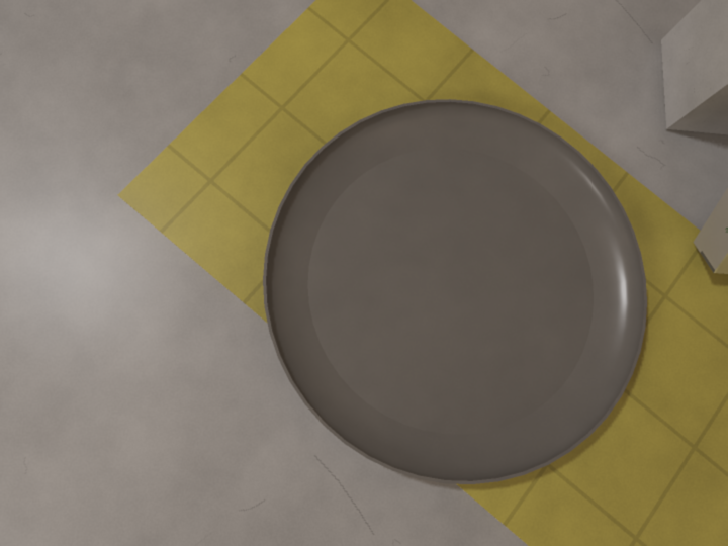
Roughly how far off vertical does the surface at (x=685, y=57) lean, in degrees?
0
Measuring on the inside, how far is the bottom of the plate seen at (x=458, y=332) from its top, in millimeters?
14
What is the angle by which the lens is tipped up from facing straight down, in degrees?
13
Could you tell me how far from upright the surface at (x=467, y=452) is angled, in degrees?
68
